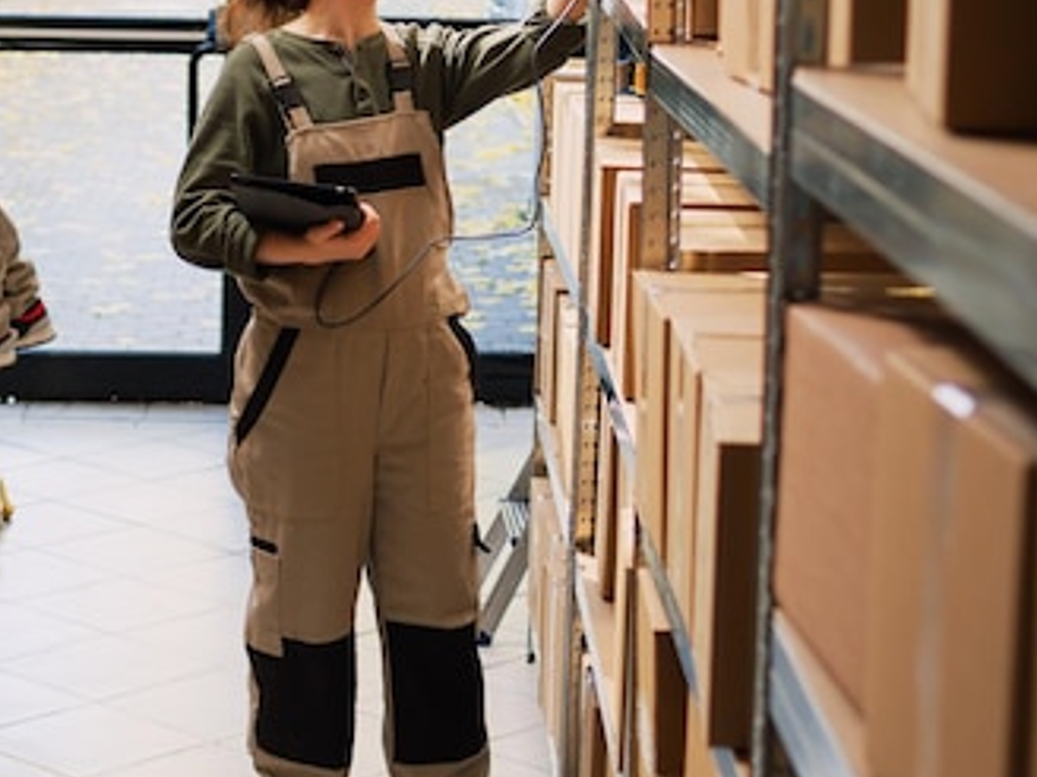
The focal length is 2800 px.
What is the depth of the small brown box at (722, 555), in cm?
231.1
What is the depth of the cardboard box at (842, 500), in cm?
182.2
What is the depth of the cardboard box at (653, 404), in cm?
264.3
